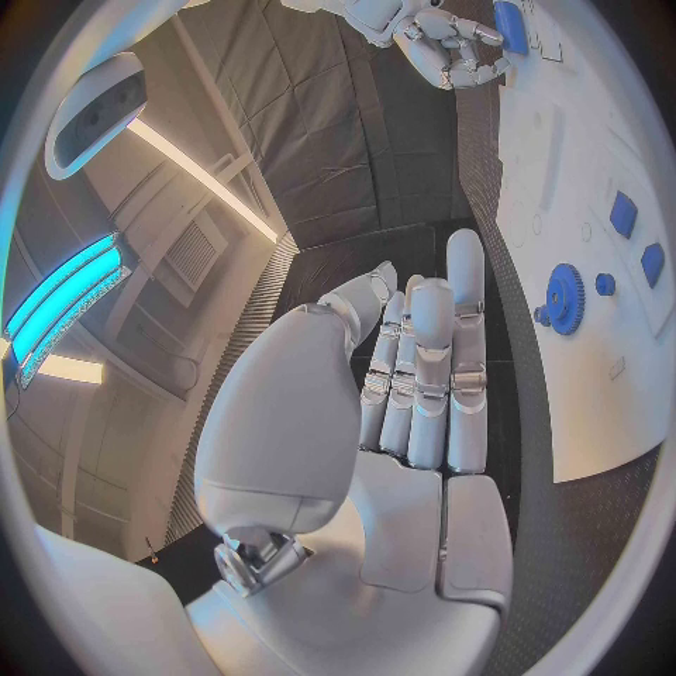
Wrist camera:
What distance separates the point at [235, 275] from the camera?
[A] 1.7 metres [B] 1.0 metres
A

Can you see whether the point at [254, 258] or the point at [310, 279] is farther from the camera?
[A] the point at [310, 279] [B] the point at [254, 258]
B

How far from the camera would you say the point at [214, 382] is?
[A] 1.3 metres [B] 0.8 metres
A

